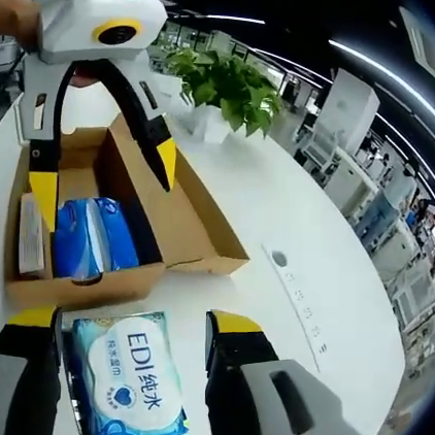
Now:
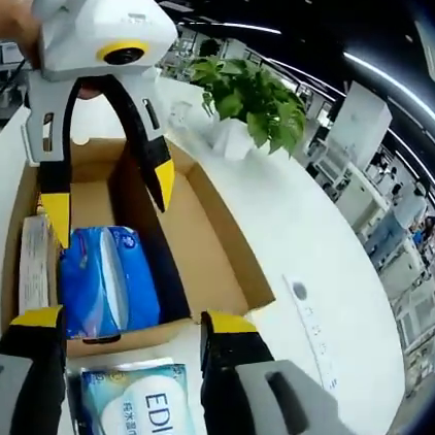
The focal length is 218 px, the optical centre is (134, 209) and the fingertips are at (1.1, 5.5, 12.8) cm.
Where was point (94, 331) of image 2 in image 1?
[81, 277]
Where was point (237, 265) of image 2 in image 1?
[209, 226]
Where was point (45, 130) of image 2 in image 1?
[37, 112]
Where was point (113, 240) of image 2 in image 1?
[98, 207]
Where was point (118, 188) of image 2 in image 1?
[102, 169]
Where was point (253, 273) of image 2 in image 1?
[224, 233]
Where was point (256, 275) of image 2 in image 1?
[228, 235]
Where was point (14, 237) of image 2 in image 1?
[14, 211]
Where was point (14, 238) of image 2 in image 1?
[14, 211]
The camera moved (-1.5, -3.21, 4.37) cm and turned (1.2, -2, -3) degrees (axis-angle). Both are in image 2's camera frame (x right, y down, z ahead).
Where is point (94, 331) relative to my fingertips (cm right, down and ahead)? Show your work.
Match in image 1: (81, 277)
Lens distortion: too large to triangulate
Estimated depth: about 16.4 cm
Right of the camera: about -3.4 cm
Down from the camera: about 10.5 cm
Offset = (right, down, depth) - fingertips = (-3.4, 10.5, 16.4) - (1.1, 5.5, 12.8) = (-4.5, 5.0, 3.6) cm
Between the fingers? no
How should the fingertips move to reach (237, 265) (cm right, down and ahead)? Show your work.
Match in image 1: (209, 226)
Lens distortion: too large to triangulate
Estimated depth: about 29.0 cm
Right of the camera: about 15.3 cm
Down from the camera: about 8.3 cm
Offset = (right, down, depth) - fingertips = (15.3, 8.3, 29.0) - (1.1, 5.5, 12.8) = (14.2, 2.8, 16.2) cm
Between the fingers? no
